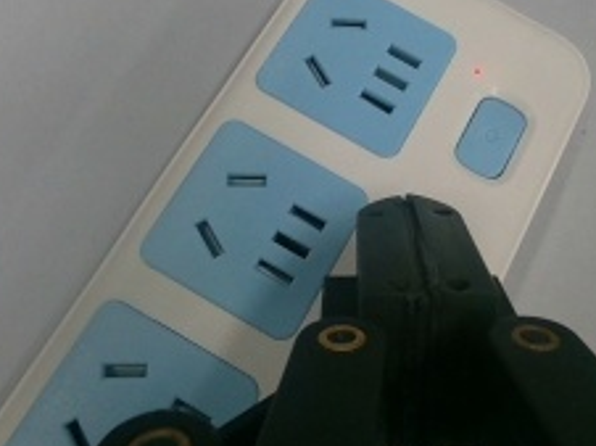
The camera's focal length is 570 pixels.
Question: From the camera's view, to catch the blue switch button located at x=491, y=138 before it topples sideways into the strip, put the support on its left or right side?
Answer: Left.

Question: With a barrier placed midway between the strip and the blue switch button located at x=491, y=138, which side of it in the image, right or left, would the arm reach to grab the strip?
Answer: Left.

